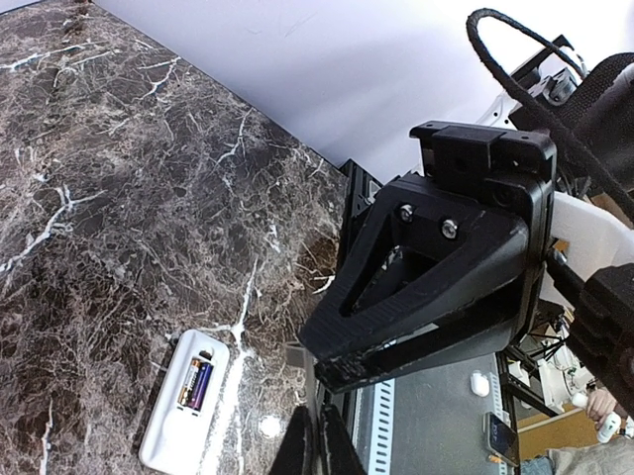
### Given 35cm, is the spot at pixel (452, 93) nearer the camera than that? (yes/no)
No

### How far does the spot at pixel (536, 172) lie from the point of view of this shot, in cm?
10.1cm

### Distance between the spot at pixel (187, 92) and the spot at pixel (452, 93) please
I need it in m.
0.498m

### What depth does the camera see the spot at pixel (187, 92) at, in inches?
19.7in

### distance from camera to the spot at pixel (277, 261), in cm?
42.9cm

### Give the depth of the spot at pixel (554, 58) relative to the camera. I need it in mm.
295mm

